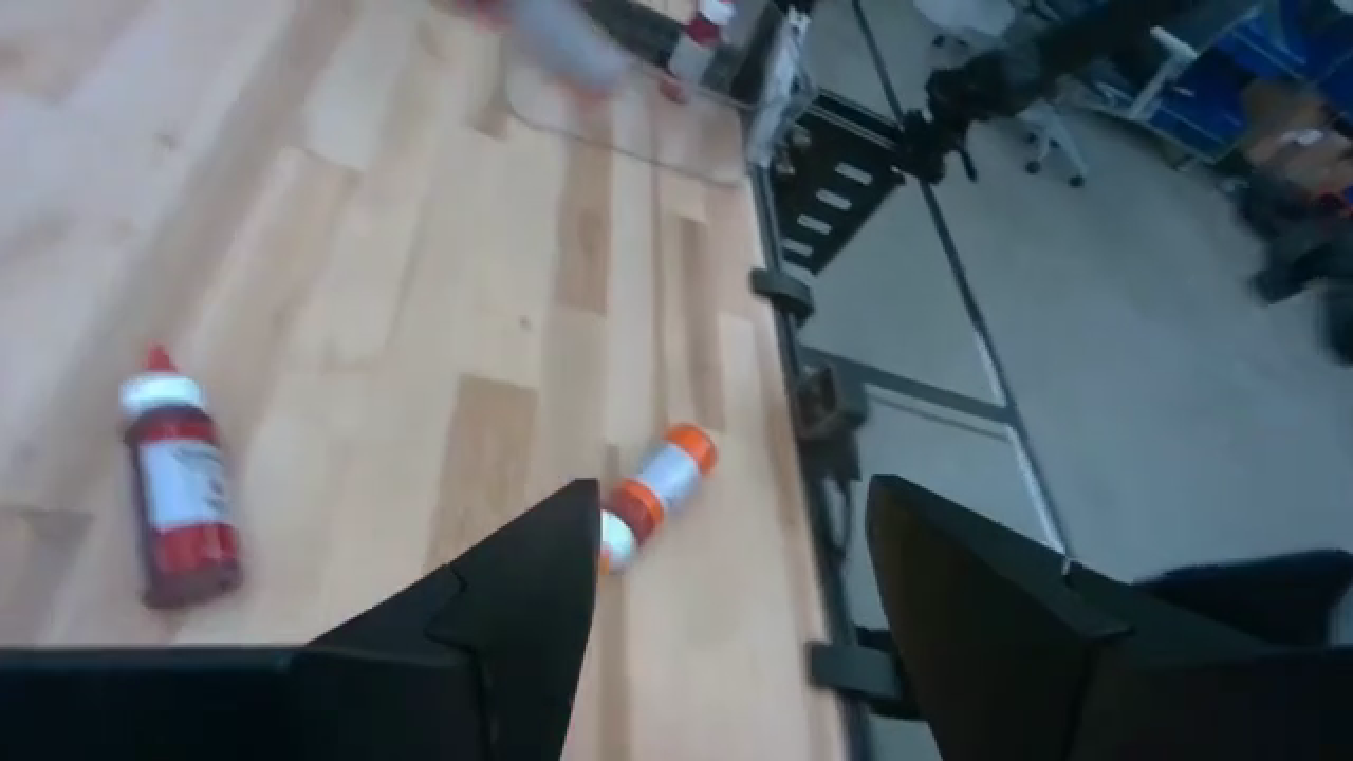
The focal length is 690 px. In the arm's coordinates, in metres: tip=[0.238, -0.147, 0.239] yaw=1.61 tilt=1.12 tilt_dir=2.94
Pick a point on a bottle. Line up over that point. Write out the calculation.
Bottle: pixel (191, 542)
Spot straight below the gripper: below the image
Offset right in the image ≈ -0.118 m
Offset up in the image ≈ 0.070 m
Image right, in the arm's axes = (cos(yaw), sin(yaw)) = (cos(1.61), sin(1.61)) = (-0.039, 0.999)
Image up, in the arm's axes = (-sin(yaw), cos(yaw)) = (-0.999, -0.039)
Move = offset right × image right + offset up × image up = -0.118 × (-0.039, 0.999) + 0.070 × (-0.999, -0.039) = (-0.065, -0.121) m
New position = tip + move = (0.238, -0.147) + (-0.065, -0.121) = (0.173, -0.268) m
Length of the move = √((-0.065)² + (-0.121)²) = 0.137 m
Already lined up (within 0.02 m)? 0.137 ≥ 0.02, so no
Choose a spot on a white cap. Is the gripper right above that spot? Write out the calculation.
White cap: pixel (157, 390)
Spot straight below the gripper: below the image
Offset right in the image ≈ -0.158 m
Offset up in the image ≈ 0.134 m
Image right, in the arm's axes = (cos(yaw), sin(yaw)) = (cos(1.61), sin(1.61)) = (-0.039, 0.999)
Image up, in the arm's axes = (-sin(yaw), cos(yaw)) = (-0.999, -0.039)
Move = offset right × image right + offset up × image up = -0.158 × (-0.039, 0.999) + 0.134 × (-0.999, -0.039) = (-0.128, -0.163) m
New position = tip + move = (0.238, -0.147) + (-0.128, -0.163) = (0.110, -0.310) m
Length of the move = √((-0.128)² + (-0.163)²) = 0.207 m
Lined up (within 0.02 m)? 0.207 ≥ 0.02, so no
